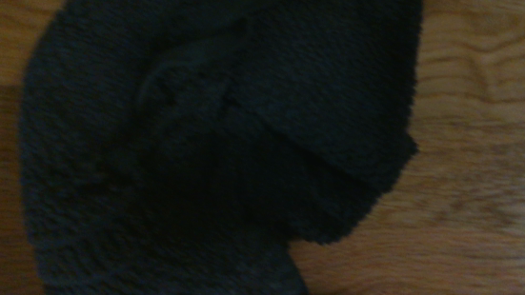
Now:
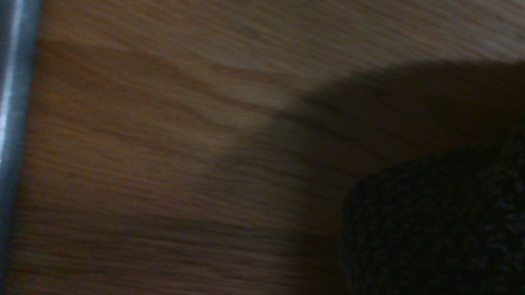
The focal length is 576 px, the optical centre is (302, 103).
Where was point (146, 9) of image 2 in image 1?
out of view
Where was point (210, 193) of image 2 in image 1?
[18, 68]
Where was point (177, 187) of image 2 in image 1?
out of view
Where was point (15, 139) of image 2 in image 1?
out of view
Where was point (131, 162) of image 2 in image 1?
out of view
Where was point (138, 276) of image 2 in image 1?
out of view
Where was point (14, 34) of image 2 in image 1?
out of view
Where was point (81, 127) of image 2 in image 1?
out of view
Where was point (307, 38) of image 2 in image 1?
out of view
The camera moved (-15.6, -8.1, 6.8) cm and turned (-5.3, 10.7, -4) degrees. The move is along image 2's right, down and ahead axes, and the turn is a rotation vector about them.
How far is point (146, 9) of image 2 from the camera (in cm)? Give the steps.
In image 1: out of view, so can't triangulate
Depth by eye ≈ 18.3 cm
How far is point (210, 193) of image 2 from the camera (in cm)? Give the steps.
In image 1: (18, 68)
Lens distortion: small
Corrected for the turn = (18, 68) rotated by (5.3, -10.7, 4) degrees = (-130, -20)
Parallax in x = -130 − 210 = -340 px
Pixels from centre = -130 − 302 = -432 px
Depth = (focal length × move right − pixels from centre × move ahead) ÷ parallax = (576 × (-15.6) − (-432) × 6.8) ÷ (-340) = (-8985.6 − (-2937.6)) ÷ (-340) = -6048 ÷ (-340) = 17.8 cm
